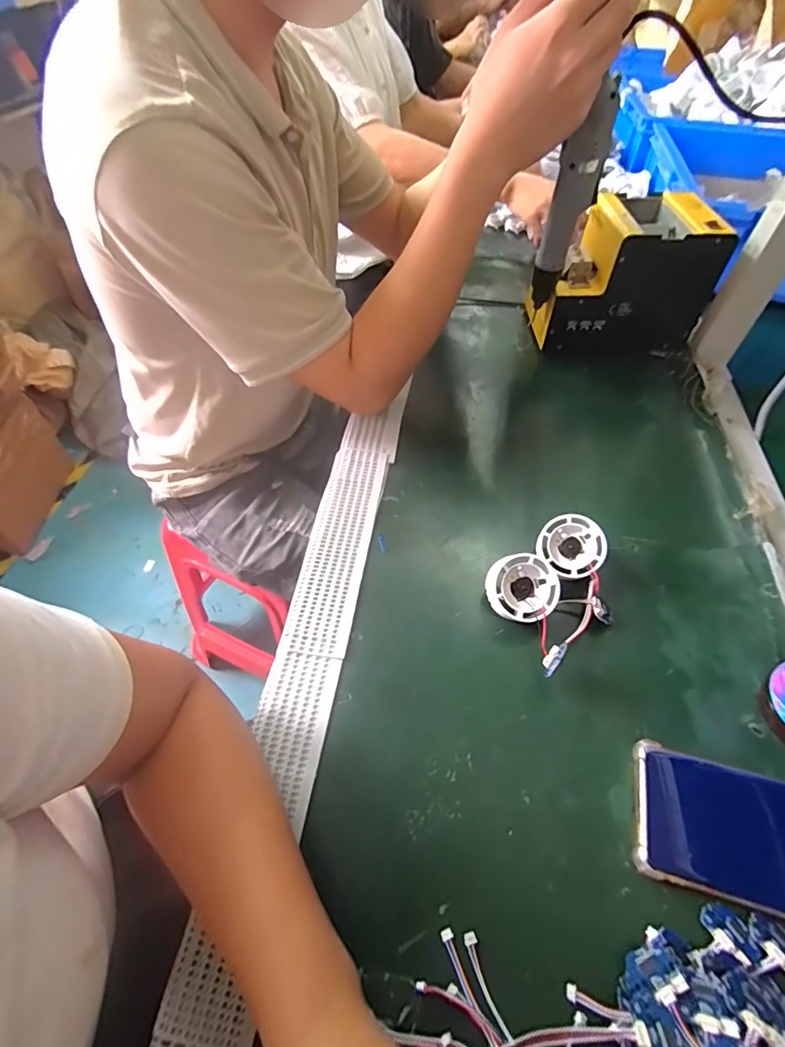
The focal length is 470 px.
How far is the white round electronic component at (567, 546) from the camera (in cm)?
40.5
